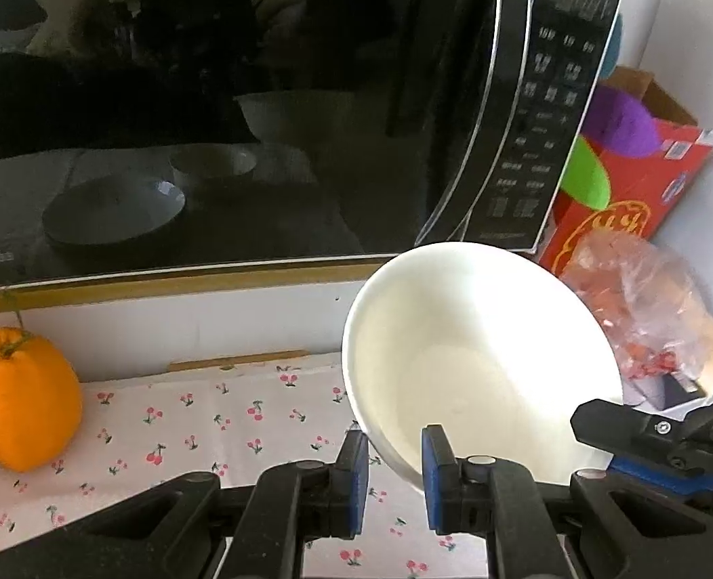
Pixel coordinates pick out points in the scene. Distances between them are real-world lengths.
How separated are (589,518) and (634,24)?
32.63 inches

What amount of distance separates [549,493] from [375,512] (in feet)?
0.855

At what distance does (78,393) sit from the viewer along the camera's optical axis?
31.7cm

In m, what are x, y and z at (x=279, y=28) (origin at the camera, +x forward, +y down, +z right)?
(0.243, -0.140, -0.043)

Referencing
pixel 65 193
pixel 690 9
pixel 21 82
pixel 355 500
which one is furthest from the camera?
pixel 690 9

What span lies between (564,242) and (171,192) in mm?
474

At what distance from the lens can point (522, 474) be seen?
3.60 inches

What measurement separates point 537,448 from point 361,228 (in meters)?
0.200

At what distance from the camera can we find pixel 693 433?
0.420 ft

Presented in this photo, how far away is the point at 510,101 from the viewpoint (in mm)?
274

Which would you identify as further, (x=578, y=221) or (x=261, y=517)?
(x=578, y=221)

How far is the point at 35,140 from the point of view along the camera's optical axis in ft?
0.750

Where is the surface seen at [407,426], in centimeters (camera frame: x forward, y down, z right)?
(17.8, 5.0, 1.8)

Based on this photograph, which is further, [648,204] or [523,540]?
[648,204]

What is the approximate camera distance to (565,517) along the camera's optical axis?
0.275 ft

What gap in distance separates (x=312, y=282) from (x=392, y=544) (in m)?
0.215

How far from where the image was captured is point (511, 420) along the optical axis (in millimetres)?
195

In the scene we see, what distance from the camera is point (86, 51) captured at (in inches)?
8.38

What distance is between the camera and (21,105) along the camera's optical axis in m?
0.214

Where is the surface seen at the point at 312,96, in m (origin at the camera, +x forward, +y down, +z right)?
(0.274, -0.111, -0.027)

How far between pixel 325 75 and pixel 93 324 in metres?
0.256

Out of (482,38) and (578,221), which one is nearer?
(482,38)

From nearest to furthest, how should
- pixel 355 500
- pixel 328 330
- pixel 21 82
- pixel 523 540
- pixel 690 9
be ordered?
pixel 523 540 < pixel 355 500 < pixel 21 82 < pixel 328 330 < pixel 690 9
